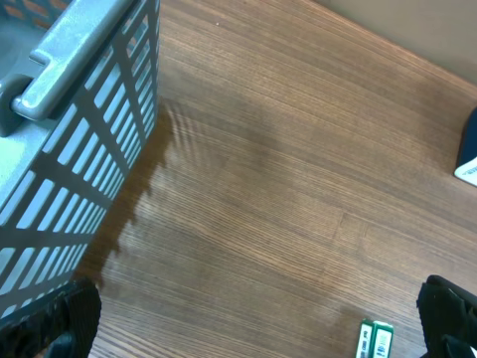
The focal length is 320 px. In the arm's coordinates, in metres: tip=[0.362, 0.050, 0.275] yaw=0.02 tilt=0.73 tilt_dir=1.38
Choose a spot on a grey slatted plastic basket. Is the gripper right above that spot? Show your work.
Grey slatted plastic basket: pixel (49, 90)
Going straight down, the gripper lands at: (213, 270)
Error right in the picture ≈ -0.069 m
Error up in the picture ≈ 0.063 m
Picture right, in the arm's axes = (cos(yaw), sin(yaw)) = (cos(0.02), sin(0.02)) = (1.000, 0.020)
Picture up, in the arm's axes = (-sin(yaw), cos(yaw)) = (-0.020, 1.000)
Move = error right × picture right + error up × picture up = -0.069 × (1.000, 0.020) + 0.063 × (-0.020, 1.000) = (-0.070, 0.062) m
New position = tip + move = (0.362, 0.050) + (-0.070, 0.062) = (0.292, 0.112) m
Length of the move = √((-0.070)² + 0.062²) = 0.094 m
Lined up (within 0.02 m)? 0.094 ≥ 0.02, so no
